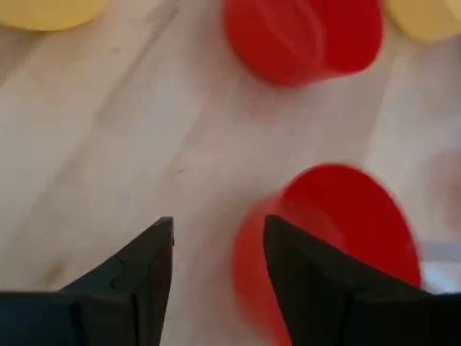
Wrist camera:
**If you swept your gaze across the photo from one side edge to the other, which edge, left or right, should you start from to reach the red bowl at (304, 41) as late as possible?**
left

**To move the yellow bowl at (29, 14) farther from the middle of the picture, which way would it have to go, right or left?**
left

